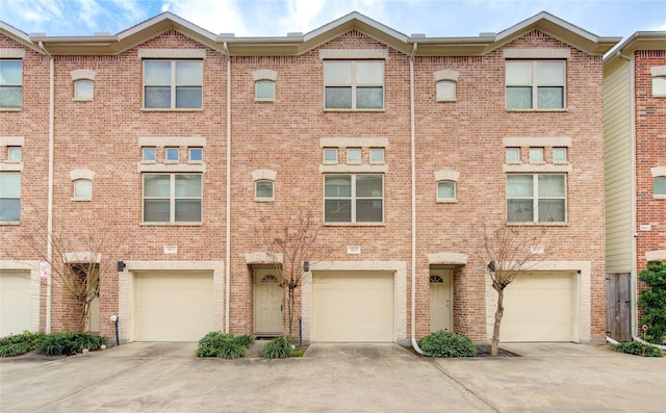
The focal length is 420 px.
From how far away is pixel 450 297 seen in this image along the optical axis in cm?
1248

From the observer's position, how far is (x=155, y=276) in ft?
39.7

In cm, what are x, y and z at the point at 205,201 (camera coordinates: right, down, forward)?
(-367, -15, 1195)

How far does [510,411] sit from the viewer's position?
263 inches

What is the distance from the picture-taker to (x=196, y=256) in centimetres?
1188

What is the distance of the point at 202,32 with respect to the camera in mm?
11953

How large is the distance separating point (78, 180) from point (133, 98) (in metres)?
2.87

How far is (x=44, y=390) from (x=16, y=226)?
6.19 metres

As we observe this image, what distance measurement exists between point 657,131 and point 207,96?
12.9m

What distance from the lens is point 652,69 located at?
1177 cm

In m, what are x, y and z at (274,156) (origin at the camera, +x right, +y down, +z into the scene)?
(-1.70, -1.45, 12.01)

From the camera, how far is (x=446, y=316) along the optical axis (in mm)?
12445

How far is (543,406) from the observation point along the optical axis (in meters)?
6.94

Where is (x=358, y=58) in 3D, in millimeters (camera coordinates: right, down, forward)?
(754, -4367, 12266)

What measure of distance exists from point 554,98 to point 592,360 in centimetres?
724

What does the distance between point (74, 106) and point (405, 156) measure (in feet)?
32.0

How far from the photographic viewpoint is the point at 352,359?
1002 cm

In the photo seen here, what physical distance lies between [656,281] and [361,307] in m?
7.79
